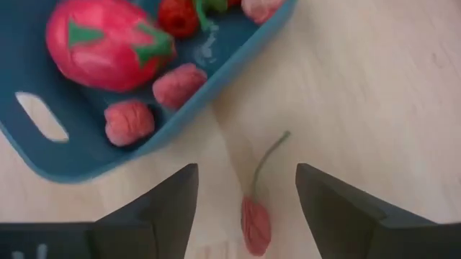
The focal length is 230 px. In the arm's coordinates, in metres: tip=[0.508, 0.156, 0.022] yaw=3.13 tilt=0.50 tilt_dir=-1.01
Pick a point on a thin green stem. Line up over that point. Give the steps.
Thin green stem: at (256, 173)
Going straight down, the gripper lands at: (260, 166)
Error right in the image ≈ -0.002 m
Error up in the image ≈ -0.005 m
Image right, in the arm's axes = (cos(yaw), sin(yaw)) = (cos(3.13), sin(3.13)) = (-1.000, 0.012)
Image up, in the arm's axes = (-sin(yaw), cos(yaw)) = (-0.012, -1.000)
Move = error right × image right + error up × image up = -0.002 × (-1.000, 0.012) + (-0.005) × (-0.012, -1.000) = (0.002, 0.005) m
Goal = tip + move = (0.508, 0.156) + (0.002, 0.005) = (0.510, 0.161) m
Length of the move = √(0.002² + 0.005²) = 0.005 m
Already lined up (within 0.02 m)? 0.005 < 0.02, so yes
